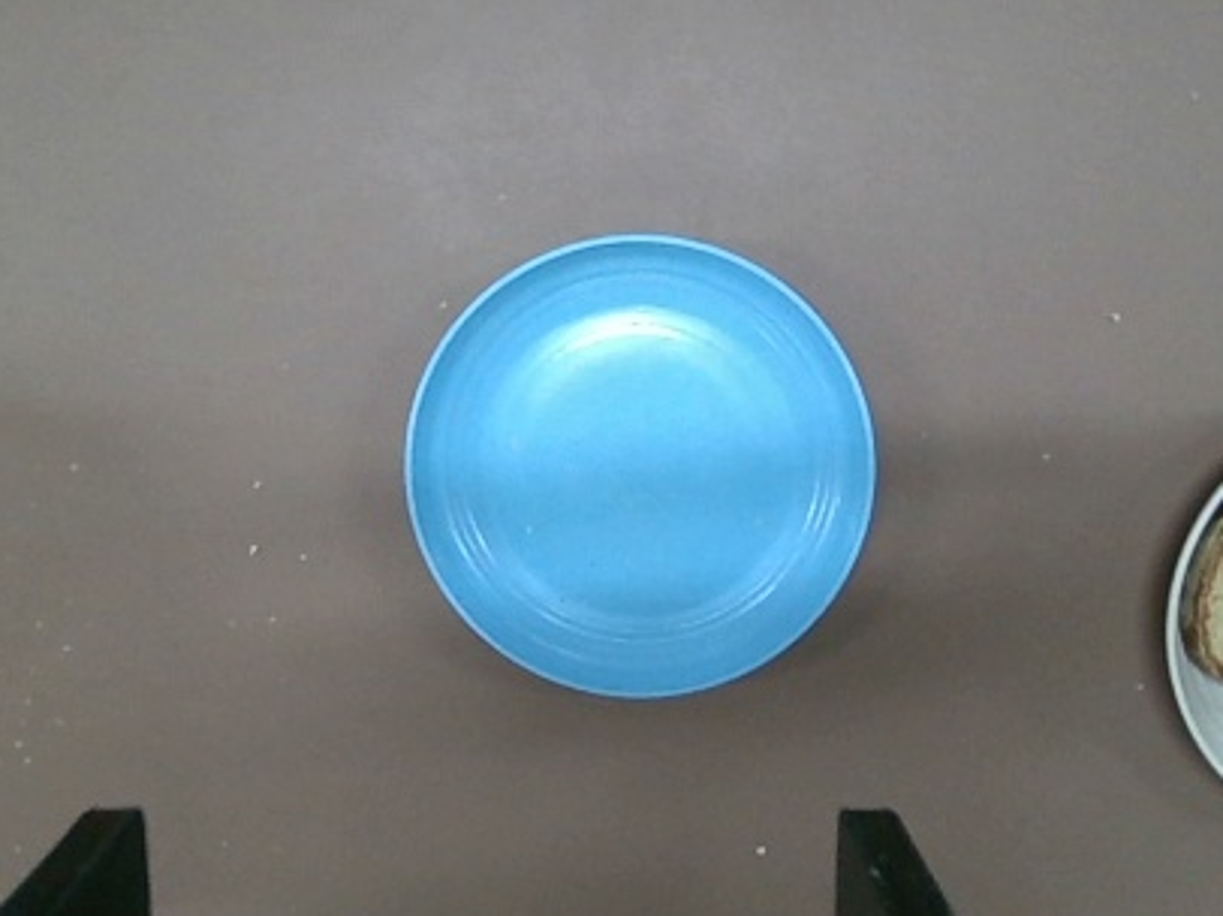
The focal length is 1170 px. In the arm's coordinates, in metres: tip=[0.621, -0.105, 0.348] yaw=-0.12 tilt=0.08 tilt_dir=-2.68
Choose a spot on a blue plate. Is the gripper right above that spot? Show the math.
Blue plate: pixel (637, 438)
Spot straight below the gripper: (599, 427)
Gap right in the image: about 0.017 m
Gap up in the image: about -0.005 m
Image right, in the arm's axes = (cos(yaw), sin(yaw)) = (cos(-0.12), sin(-0.12)) = (0.993, -0.120)
Image up, in the arm's axes = (-sin(yaw), cos(yaw)) = (0.120, 0.993)
Move = gap right * image right + gap up * image up = 0.017 * (0.993, -0.120) + (-0.005) * (0.120, 0.993) = (0.016, -0.007) m
New position = tip + move = (0.621, -0.105) + (0.016, -0.007) = (0.637, -0.112) m
Length of the move = sqrt(0.016^2 + (-0.007)^2) = 0.017 m
Lined up (within 0.02 m)? 0.017 < 0.02, so yes
